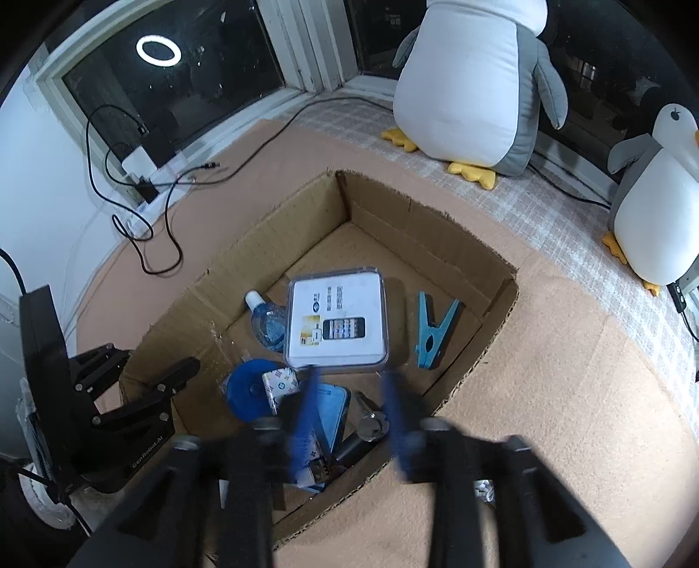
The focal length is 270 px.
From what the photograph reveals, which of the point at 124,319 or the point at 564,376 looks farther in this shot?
the point at 124,319

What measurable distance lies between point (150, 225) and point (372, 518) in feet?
1.54

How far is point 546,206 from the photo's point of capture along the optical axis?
230mm

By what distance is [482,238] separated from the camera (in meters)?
0.22

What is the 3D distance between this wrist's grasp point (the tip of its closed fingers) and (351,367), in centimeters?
3.8

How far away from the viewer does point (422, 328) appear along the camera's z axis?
17.8 centimetres

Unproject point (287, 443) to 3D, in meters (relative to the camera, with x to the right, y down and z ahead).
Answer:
(-0.019, 0.042, 0.071)

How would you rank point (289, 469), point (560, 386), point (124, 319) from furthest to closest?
point (124, 319) > point (560, 386) > point (289, 469)

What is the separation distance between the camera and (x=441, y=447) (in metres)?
0.07

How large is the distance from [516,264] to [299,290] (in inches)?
7.38

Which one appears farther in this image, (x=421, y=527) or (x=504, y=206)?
(x=504, y=206)

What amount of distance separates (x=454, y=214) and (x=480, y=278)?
102 mm

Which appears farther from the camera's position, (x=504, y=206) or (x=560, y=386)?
(x=504, y=206)

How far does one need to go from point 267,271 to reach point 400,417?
17.8 cm

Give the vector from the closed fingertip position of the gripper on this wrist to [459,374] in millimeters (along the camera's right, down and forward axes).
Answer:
(57, 2, 3)

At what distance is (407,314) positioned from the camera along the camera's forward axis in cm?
19.9

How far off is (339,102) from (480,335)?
46.8 cm

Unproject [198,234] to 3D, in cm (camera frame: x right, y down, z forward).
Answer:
(-19.2, -8.6, 29.4)

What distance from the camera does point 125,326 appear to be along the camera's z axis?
25.8 centimetres

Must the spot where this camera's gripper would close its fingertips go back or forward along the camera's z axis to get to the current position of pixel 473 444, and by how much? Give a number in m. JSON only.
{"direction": "back", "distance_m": 0.065}

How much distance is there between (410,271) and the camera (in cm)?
21.4

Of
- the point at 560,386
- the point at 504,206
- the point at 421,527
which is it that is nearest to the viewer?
the point at 421,527

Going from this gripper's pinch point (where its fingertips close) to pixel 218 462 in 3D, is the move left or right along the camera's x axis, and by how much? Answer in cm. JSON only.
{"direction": "left", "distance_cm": 4.1}

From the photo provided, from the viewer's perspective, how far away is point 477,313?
0.612 feet

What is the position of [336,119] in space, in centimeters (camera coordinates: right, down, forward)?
(-2.4, -29.8, 36.4)

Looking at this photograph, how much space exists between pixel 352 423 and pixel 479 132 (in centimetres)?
29.0

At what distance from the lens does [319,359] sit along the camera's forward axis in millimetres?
171
